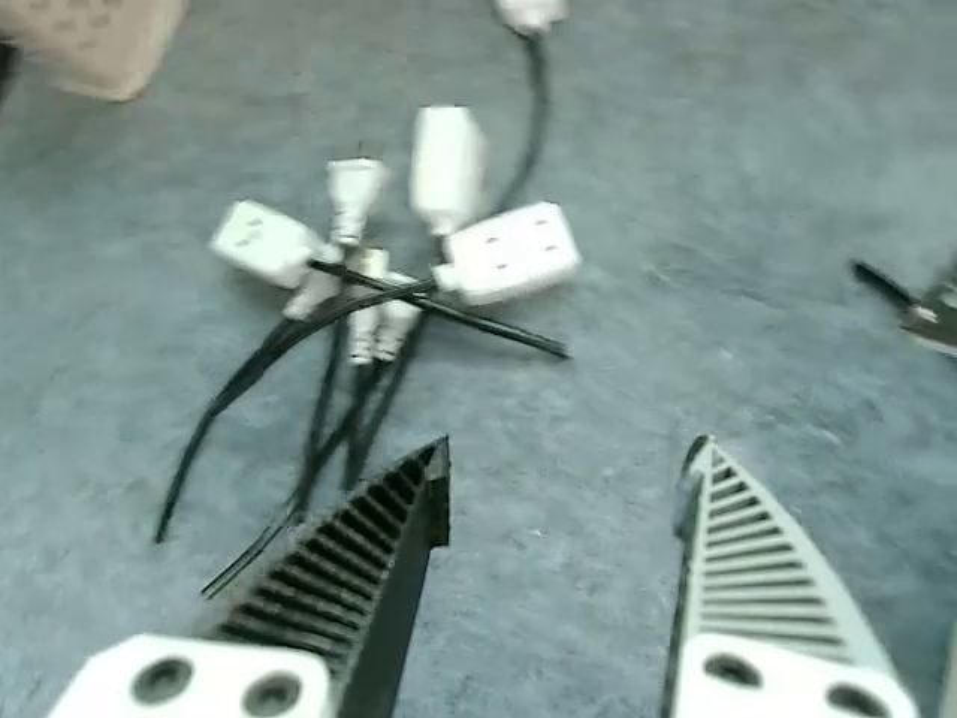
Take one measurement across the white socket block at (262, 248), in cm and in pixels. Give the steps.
Actual size ≈ 3.0 cm
Opposite edges: (251, 272), (280, 213)
Size in the image = √((280 − 251)² + (272 − 213)²) = 66 px
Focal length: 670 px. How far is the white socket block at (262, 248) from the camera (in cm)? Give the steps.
Distance from the camera = focal length × actual size ÷ size in the image = 670 × 3.0 ÷ 66 = 30.5 cm
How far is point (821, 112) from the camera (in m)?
0.277
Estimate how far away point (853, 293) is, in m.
0.256
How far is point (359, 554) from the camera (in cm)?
10.1
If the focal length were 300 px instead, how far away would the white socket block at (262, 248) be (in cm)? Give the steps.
Distance from the camera = focal length × actual size ÷ size in the image = 300 × 3.0 ÷ 66 = 13.6 cm
